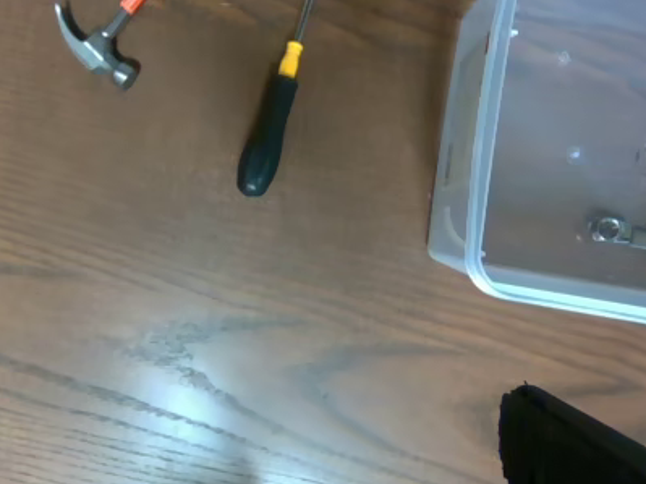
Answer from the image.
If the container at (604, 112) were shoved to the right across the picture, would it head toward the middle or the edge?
The edge.
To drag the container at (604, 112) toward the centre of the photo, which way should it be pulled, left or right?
Left.
